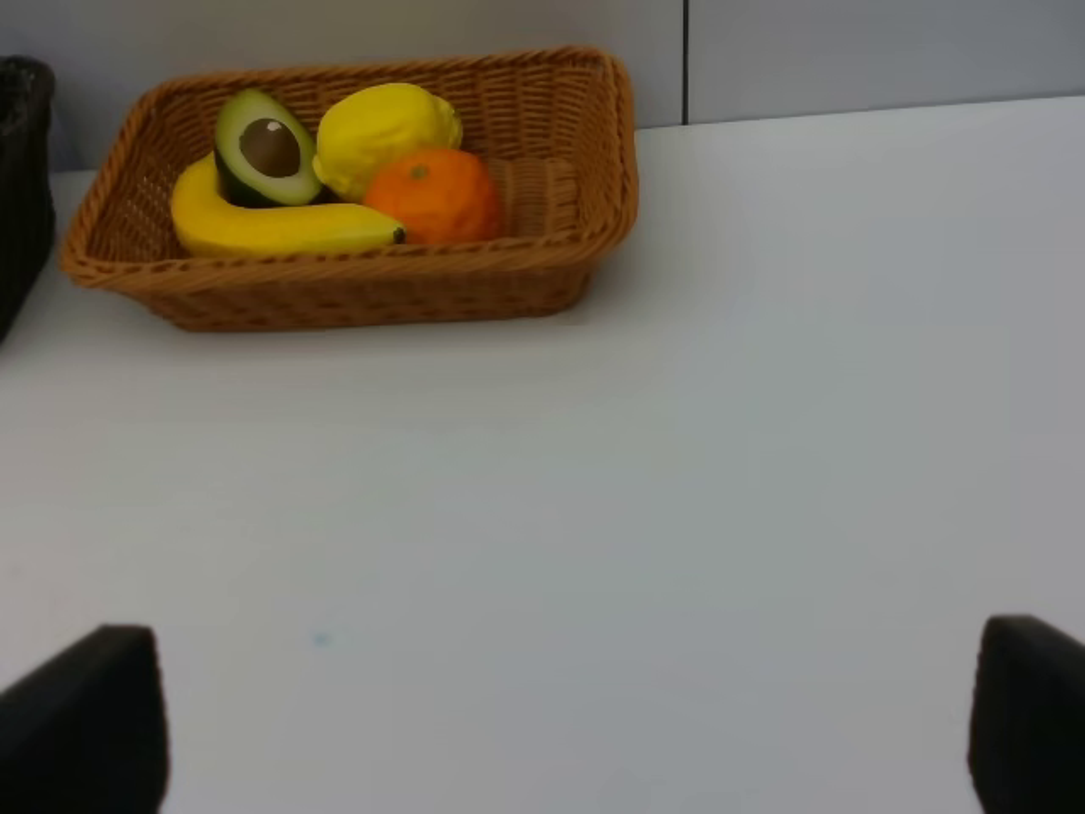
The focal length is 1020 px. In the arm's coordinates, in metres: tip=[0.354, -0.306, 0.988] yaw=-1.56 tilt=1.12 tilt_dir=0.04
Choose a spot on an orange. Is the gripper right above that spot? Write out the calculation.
Orange: at (438, 190)
Spot straight below the gripper: below the image
Offset right in the image ~ -0.069 m
Offset up in the image ~ 0.384 m
Image right, in the arm's axes = (cos(yaw), sin(yaw)) = (cos(-1.56), sin(-1.56)) = (0.011, -1.000)
Image up, in the arm's axes = (-sin(yaw), cos(yaw)) = (1.000, 0.011)
Move = offset right * image right + offset up * image up = -0.069 * (0.011, -1.000) + 0.384 * (1.000, 0.011) = (0.383, 0.073) m
Goal = tip + move = (0.354, -0.306) + (0.383, 0.073) = (0.737, -0.233) m
Length of the move = sqrt(0.383**2 + 0.073**2) = 0.390 m
Lined up (within 0.02 m)? 0.390 >= 0.02, so no
